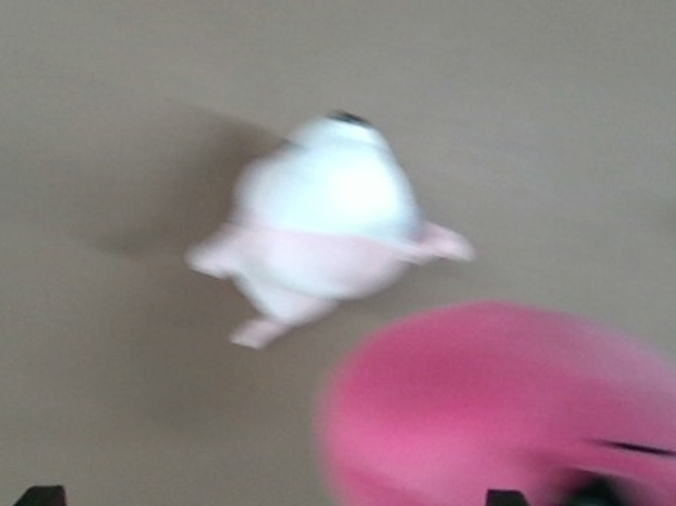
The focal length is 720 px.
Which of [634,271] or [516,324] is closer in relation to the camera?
[516,324]

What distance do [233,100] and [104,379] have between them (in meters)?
0.237

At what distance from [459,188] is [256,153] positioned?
175mm

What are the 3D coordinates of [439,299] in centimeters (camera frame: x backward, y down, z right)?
(-61.8, 4.0, 8.7)

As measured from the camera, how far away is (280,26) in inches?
21.39

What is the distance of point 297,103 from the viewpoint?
0.557 metres

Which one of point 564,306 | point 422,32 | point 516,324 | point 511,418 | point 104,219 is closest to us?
point 511,418

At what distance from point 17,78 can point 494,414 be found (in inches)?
15.77

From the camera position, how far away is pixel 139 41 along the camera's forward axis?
516 mm

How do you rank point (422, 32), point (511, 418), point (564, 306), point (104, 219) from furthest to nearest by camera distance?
point (564, 306), point (422, 32), point (104, 219), point (511, 418)

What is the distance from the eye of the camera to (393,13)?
1.858 ft

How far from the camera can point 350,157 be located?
41.0 cm

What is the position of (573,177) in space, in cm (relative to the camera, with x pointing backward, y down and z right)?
(-63.6, -6.7, 20.8)

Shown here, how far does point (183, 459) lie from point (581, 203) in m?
0.409

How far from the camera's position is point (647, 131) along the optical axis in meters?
0.651

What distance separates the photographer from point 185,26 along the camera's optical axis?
52.3 cm

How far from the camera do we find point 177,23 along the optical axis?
522 mm

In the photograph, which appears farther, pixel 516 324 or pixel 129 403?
pixel 129 403

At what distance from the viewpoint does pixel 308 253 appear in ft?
1.337

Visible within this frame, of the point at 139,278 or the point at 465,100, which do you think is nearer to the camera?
the point at 139,278

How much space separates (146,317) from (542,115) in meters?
0.371

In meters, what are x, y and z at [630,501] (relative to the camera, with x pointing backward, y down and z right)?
(-0.290, 0.101, 0.119)

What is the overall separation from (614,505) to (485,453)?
0.056m
